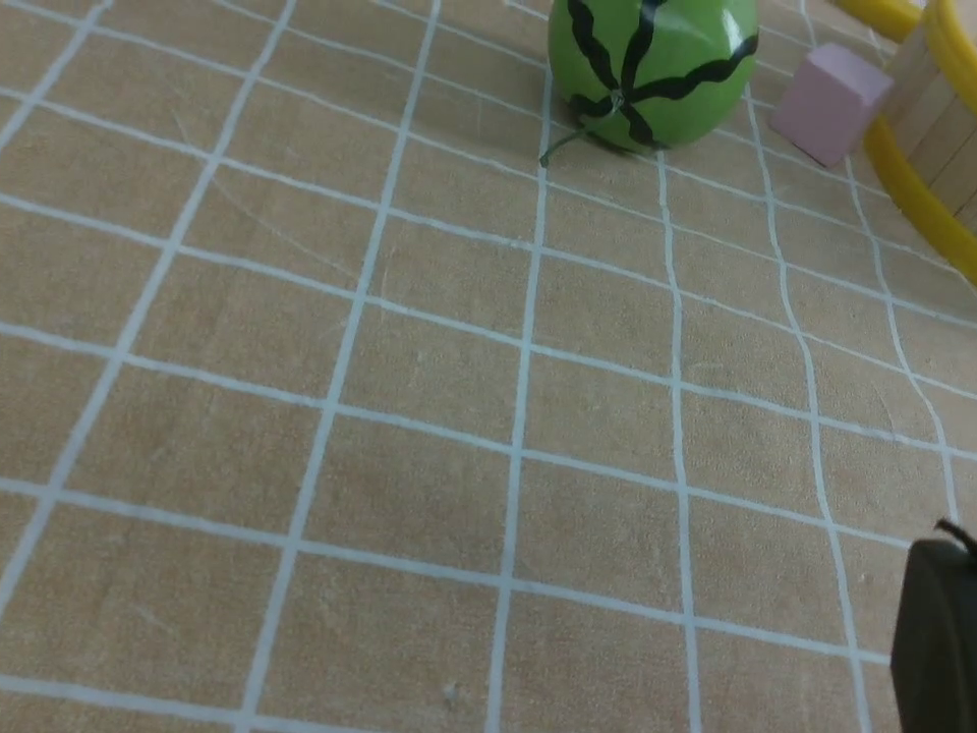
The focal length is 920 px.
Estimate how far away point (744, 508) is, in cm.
26.1
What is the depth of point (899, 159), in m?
0.420
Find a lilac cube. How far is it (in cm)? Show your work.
Position in the image: (836, 93)
Edge pixels: (801, 148), (859, 57)
Span in pixels = sqrt((859 - 801)^2 + (148 - 57)^2) = 108 px
True span ≈ 4.6 cm
Depth = focal length * true span / span in pixels = 920 * 4.6 / 108 = 39.2 cm
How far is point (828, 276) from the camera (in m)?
0.358
